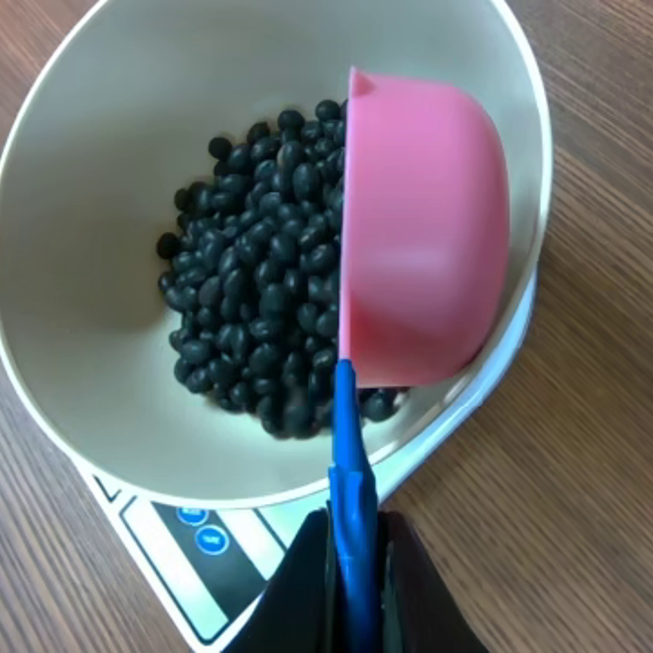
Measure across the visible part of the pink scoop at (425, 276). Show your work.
Physical size ~ 6.9 cm
Edges: (425, 80), (425, 383)
Size in pixels = 383 - 80 = 303 px
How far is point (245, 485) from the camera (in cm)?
16.4
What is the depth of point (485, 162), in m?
0.12
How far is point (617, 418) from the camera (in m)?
0.21
